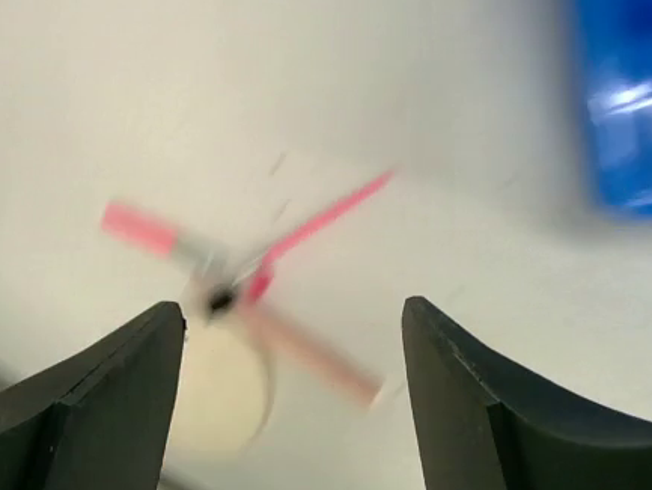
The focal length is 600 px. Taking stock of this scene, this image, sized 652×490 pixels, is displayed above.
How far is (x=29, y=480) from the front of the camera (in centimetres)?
7.0

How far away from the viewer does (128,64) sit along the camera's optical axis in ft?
1.223

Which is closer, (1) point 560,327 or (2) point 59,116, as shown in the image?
(1) point 560,327

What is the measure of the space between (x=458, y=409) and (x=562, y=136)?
0.773ft

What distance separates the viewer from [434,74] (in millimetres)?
313

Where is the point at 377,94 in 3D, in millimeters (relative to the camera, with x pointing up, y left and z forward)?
(82, -28, 323)

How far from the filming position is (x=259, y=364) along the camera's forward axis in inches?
13.75

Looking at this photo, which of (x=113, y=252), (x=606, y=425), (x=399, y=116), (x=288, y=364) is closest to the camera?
(x=606, y=425)

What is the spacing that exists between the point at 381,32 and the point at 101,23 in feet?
0.614

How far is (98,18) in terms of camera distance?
1.245 feet

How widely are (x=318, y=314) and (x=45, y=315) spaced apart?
0.197 meters

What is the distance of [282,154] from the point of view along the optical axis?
342 millimetres

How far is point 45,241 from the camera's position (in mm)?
398

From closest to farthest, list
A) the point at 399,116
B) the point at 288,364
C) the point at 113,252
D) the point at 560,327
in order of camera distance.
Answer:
the point at 560,327, the point at 399,116, the point at 288,364, the point at 113,252

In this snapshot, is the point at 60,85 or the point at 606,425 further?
the point at 60,85

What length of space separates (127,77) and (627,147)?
29.0cm

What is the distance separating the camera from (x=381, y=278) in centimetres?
32.6

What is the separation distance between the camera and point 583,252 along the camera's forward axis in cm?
29.3

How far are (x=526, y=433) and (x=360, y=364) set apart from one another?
267 mm

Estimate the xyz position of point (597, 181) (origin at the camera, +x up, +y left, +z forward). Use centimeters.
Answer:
(3.1, -13.1, 28.9)

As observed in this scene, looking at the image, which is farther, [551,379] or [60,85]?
[60,85]

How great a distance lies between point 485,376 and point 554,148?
23.1cm

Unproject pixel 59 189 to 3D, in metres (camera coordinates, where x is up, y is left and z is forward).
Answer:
(0.037, 0.179, 0.393)
